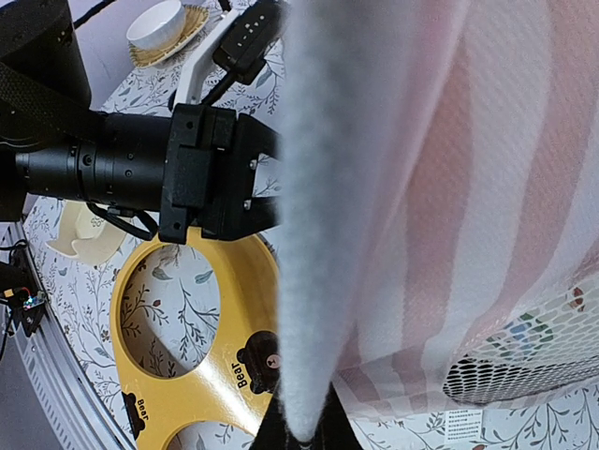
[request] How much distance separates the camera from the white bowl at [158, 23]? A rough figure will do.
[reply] 0.48 metres.
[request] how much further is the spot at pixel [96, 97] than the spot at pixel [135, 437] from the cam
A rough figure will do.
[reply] 0.34 metres.
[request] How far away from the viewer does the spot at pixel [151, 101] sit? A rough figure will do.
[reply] 0.46 metres.
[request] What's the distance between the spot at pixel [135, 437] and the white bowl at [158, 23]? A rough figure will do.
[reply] 0.64 metres.
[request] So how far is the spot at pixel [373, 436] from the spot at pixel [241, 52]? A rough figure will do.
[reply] 0.29 metres.
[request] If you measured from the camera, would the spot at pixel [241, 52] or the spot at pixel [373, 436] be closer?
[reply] The spot at pixel [241, 52].
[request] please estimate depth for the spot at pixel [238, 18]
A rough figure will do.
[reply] 0.15 metres.
